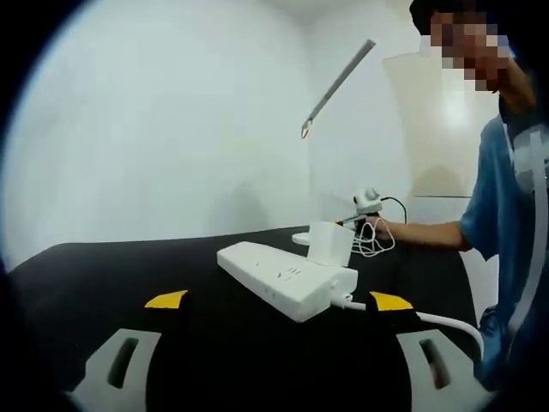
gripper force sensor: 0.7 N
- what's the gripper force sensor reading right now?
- the gripper force sensor reads 0.7 N.
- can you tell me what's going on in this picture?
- a gripper with yellow-tipped fingers faces a white power strip on a black table, while a person in a blue top stands at the right near some white cables.
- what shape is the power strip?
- a long rectangular block
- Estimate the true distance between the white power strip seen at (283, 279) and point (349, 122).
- Just about 905 mm.
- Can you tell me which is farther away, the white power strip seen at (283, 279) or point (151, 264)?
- Point (151, 264) is deeper.
